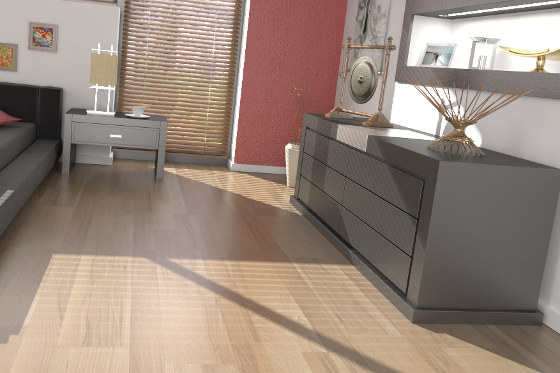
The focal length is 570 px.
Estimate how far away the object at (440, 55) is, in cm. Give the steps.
Endpoints: (419, 65), (456, 45)
True size ≈ 25.1 cm
Size in the image = √((456 − 419)² + (65 − 45)²) = 42 px
Distance = focal length × true size ÷ size in the image = 570 × 25.1 ÷ 42 = 340.6 cm
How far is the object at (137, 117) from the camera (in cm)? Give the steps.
Endpoints: (125, 115), (150, 117)
True size ≈ 17.9 cm
Size in the image = √((150 − 125)² + (117 − 115)²) = 25 px
Distance = focal length × true size ÷ size in the image = 570 × 17.9 ÷ 25 = 408.1 cm
